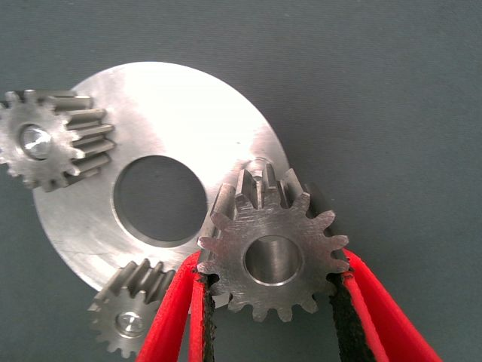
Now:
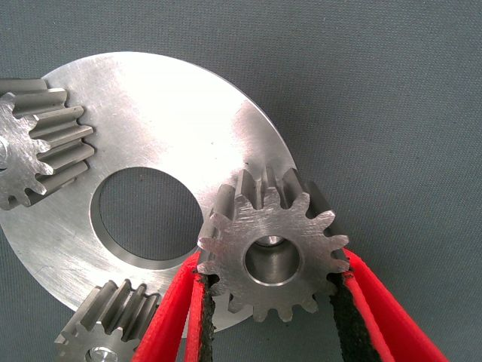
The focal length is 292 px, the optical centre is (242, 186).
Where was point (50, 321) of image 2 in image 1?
[81, 310]
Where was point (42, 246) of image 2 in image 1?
[73, 234]
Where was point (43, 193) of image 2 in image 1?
[77, 174]
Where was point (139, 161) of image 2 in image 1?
[151, 150]
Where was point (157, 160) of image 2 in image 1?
[165, 148]
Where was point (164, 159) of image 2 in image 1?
[171, 146]
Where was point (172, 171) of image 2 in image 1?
[178, 156]
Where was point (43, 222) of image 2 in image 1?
[73, 212]
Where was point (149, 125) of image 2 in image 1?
[157, 118]
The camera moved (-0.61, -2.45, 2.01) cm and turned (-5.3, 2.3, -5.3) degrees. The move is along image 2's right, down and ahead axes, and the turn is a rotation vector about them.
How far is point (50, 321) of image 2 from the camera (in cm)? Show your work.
In image 1: (81, 310)
Lens distortion: small
With the camera's turn undone = (81, 310) rotated by (5.3, -2.3, 5.3) degrees = (61, 266)
Disparity in y = 266 − 321 = -55 px
Pixels from centre = 266 − 186 = 80 px
Depth = (focal length × move down − pixels from centre × move ahead) / disparity = (292 × (-2.45) − 80 × 2.01) / (-55) = (-715.4 − 160.8) / (-55) = -876.2 / (-55) = 15.9 cm
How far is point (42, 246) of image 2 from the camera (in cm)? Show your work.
In image 1: (73, 234)
Lens distortion: small
With the camera's turn undone = (73, 234) rotated by (5.3, -2.3, 5.3) degrees = (56, 191)
Disparity in y = 191 − 246 = -55 px
Pixels from centre = 191 − 186 = 5 px
Depth = (focal length × move down − pixels from centre × move ahead) / disparity = (292 × (-2.45) − 5 × 2.01) / (-55) = (-715.4 − 10.05) / (-55) = -725.45 / (-55) = 13.2 cm
